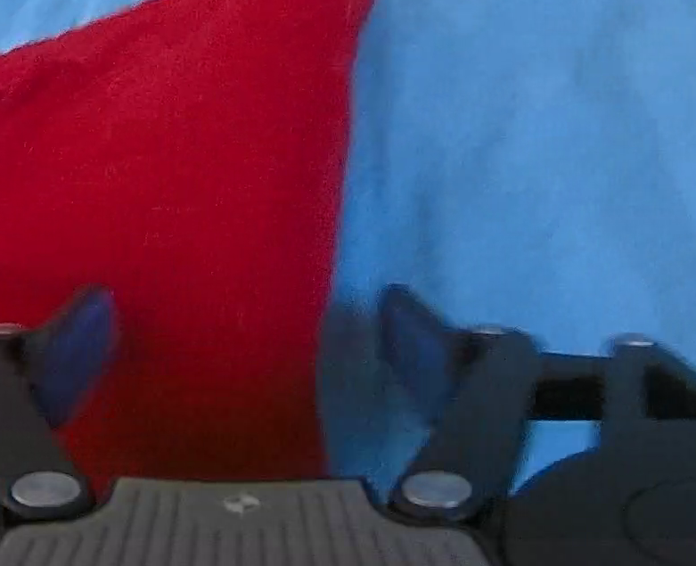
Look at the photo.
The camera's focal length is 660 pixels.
Query: Between the spot at (479, 291) and the spot at (234, 418), which is at greater depth?
Result: the spot at (479, 291)
Query: What's the as-the-crow-flies distance from the spot at (288, 399) to the spot at (33, 467)?
Result: 8.7 centimetres
Query: Report the depth value at the spot at (15, 447).
Result: 6.6 centimetres
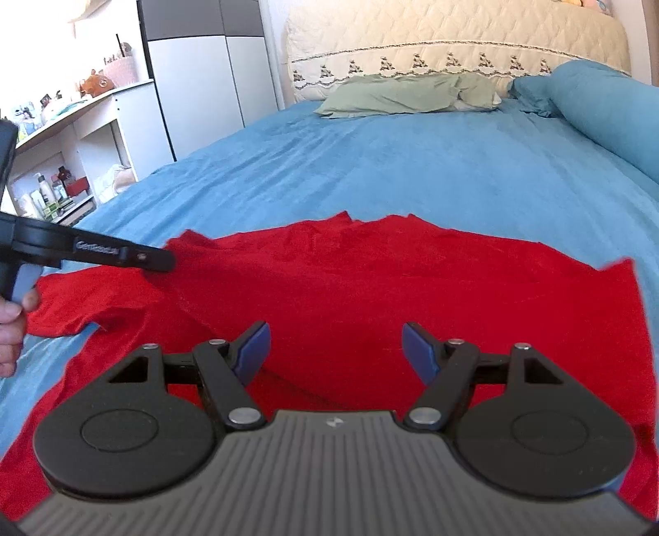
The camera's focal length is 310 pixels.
Query: Between the spot at (421, 14) and the spot at (553, 168), which is at greater depth?
Result: the spot at (421, 14)
Query: What's the as-the-crow-flies distance from the spot at (536, 371) to the spot at (106, 176)?
Result: 143.5 centimetres
Query: Report the depth value at the spot at (536, 371).
Result: 7.2 centimetres
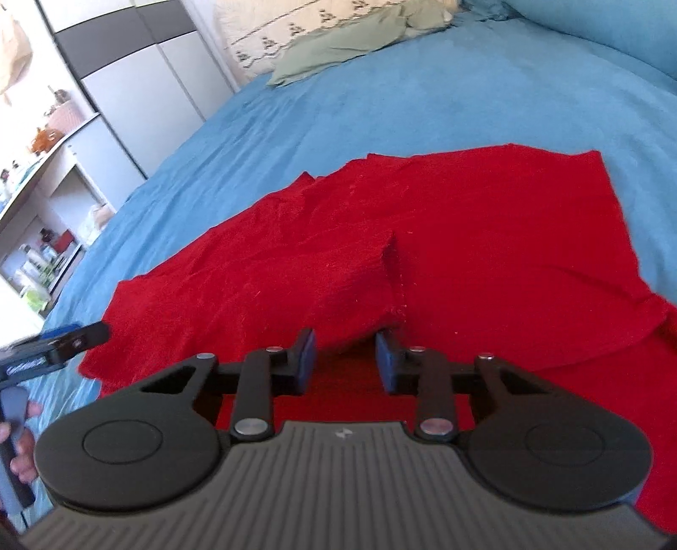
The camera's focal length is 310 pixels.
Query: Between the spot at (188, 131) and the spot at (523, 136), which is at greater depth?
Result: the spot at (188, 131)
Query: What's the as-the-crow-flies distance from the spot at (523, 136) to the spot at (173, 382)?
Result: 32.0 centimetres
Query: Report the depth value at the spot at (324, 123).
Result: 46.4 centimetres
